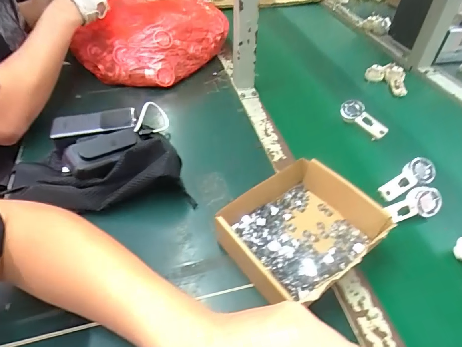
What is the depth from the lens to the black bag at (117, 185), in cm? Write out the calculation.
Opposite edges: (0, 191), (183, 183)
Physical span parallel to the image plane: about 26.2 cm
Span in the image = sqrt((183 - 0)^2 + (191 - 183)^2) = 183 px
Focal length: about 310 px
Depth = focal length * physical span / span in the image = 310 * 26.2 / 183 = 44.4 cm
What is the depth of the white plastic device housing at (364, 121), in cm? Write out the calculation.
Opposite edges: (344, 102), (380, 138)
Physical span parallel to the image plane: about 9.7 cm
Span in the image = sqrt((380 - 344)^2 + (138 - 102)^2) = 51 px
Depth = focal length * physical span / span in the image = 310 * 9.7 / 51 = 59.0 cm
